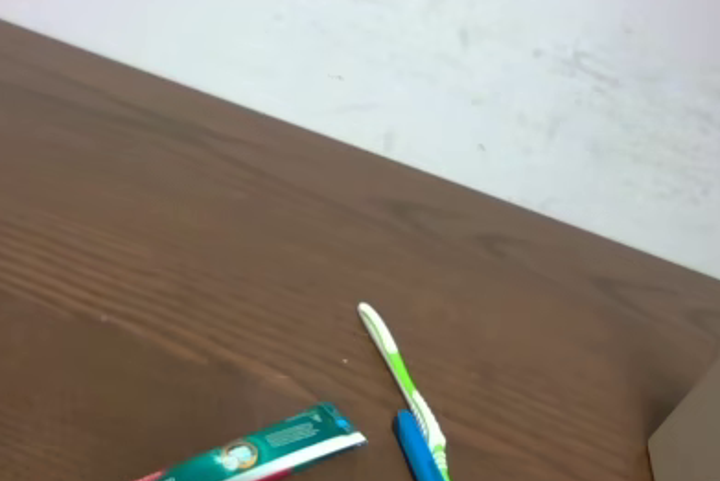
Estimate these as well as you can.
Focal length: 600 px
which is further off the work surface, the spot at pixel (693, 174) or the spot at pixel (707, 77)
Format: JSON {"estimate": "spot at pixel (707, 77)"}
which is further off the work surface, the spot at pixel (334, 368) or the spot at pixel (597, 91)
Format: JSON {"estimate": "spot at pixel (597, 91)"}
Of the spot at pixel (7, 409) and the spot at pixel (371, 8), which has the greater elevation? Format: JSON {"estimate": "spot at pixel (371, 8)"}
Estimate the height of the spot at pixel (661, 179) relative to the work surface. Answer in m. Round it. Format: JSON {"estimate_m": 0.08}
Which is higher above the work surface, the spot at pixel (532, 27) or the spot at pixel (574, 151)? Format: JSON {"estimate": "spot at pixel (532, 27)"}
